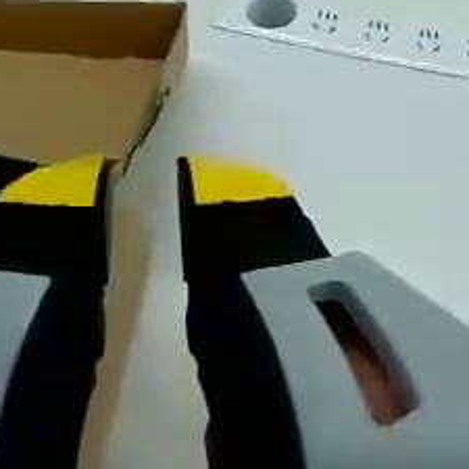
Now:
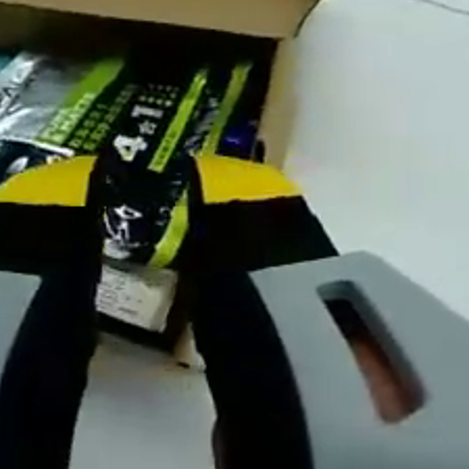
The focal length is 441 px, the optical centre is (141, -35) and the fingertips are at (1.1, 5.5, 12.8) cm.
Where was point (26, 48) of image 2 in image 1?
out of view
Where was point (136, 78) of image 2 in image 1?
out of view
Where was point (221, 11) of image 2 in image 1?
[72, 90]
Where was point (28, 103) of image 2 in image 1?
out of view
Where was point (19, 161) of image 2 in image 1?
out of view
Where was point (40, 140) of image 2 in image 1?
out of view
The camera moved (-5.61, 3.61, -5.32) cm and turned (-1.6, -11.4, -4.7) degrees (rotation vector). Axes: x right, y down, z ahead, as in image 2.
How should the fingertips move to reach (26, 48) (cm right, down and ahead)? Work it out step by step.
Match in image 1: out of view, so can't triangulate
Estimated depth ~ 29.3 cm
Right of the camera ~ -8.0 cm
Down from the camera ~ 5.8 cm
Offset = (right, down, depth) - fingertips = (-8.0, 5.8, 29.3) - (1.1, 5.5, 12.8) = (-9.1, 0.3, 16.5) cm
Is that point where the fingertips would close? no
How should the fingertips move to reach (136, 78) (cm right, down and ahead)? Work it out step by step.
Match in image 1: out of view, so can't triangulate
Estimated depth ~ 23.5 cm
Right of the camera ~ -0.3 cm
Down from the camera ~ 6.2 cm
Offset = (right, down, depth) - fingertips = (-0.3, 6.2, 23.5) - (1.1, 5.5, 12.8) = (-1.4, 0.7, 10.7) cm
Is that point where the fingertips would close? no
